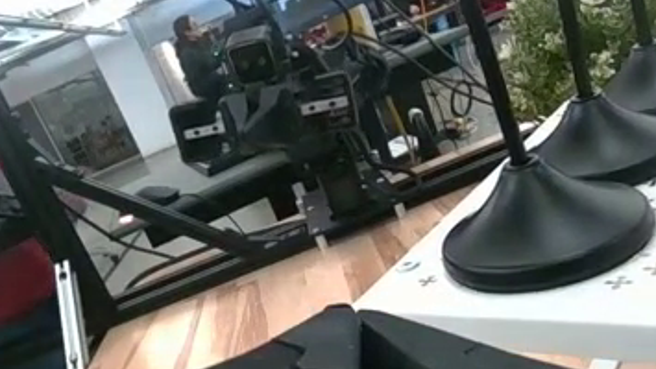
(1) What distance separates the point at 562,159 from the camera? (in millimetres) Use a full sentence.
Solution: In this image, the depth of the point at 562,159 is roughly 244 millimetres.
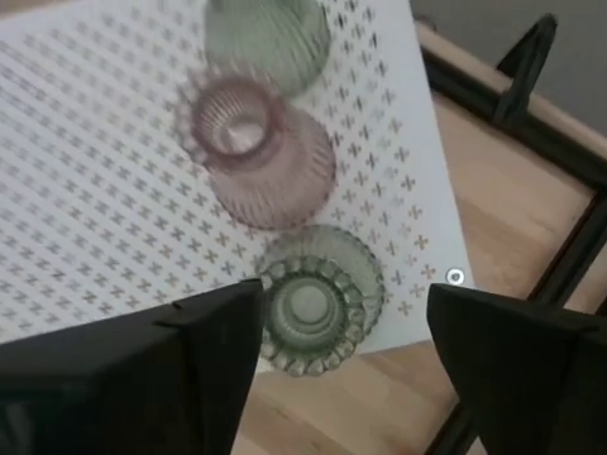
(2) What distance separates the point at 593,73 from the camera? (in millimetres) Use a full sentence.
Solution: In this image, the depth of the point at 593,73 is roughly 1166 millimetres.
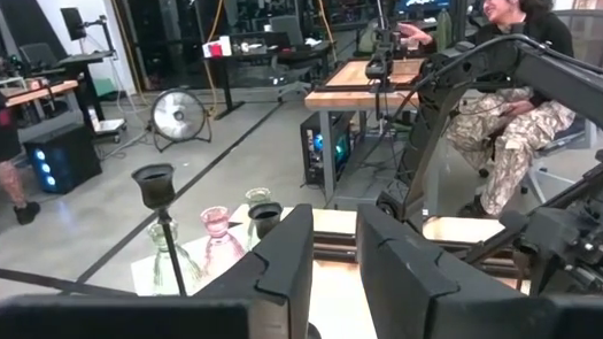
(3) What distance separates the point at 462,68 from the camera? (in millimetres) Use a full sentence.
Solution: In this image, the depth of the point at 462,68 is roughly 528 millimetres.
